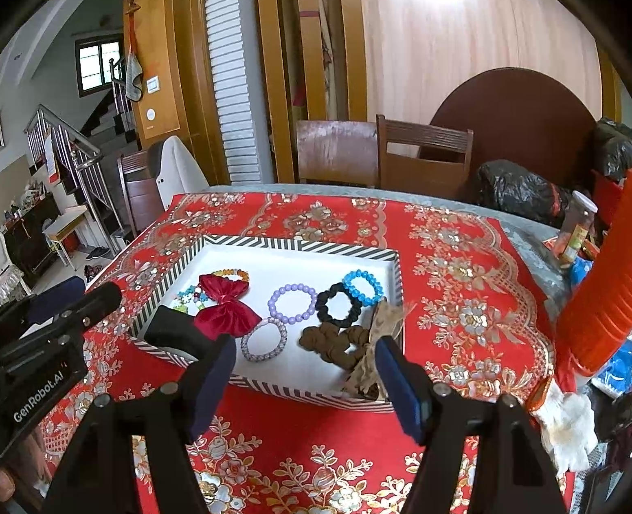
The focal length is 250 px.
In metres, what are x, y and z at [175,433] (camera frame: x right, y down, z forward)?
(-0.040, 0.050, 0.050)

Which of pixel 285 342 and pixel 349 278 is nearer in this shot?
pixel 285 342

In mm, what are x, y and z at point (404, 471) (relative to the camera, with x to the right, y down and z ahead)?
(87, 197, 157)

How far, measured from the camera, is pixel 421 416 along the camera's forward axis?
0.066 meters

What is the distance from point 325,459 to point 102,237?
2.730 meters

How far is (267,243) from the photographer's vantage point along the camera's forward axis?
0.400 metres

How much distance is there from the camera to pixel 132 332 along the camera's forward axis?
25.3cm

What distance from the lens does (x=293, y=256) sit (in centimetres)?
40.1

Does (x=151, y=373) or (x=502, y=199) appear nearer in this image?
(x=151, y=373)

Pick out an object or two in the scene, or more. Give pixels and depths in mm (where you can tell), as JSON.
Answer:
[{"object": "purple bead bracelet", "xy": [292, 303]}, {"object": "striped tray", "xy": [298, 244], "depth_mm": 390}, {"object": "blue bead bracelet", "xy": [363, 286]}, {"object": "lilac spiral tie", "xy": [265, 339]}, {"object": "black cushion", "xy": [172, 331], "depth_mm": 257}, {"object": "red bow", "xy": [224, 309], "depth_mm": 283}]

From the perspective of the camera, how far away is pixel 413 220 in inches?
19.84

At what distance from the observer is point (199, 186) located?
0.996m

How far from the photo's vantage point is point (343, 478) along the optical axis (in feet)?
0.518

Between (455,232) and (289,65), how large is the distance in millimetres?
1049

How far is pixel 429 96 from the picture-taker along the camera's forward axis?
86.8 centimetres

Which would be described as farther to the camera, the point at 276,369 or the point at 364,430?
the point at 276,369

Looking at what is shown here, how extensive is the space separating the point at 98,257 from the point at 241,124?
205.1 cm

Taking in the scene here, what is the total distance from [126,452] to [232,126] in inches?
50.58
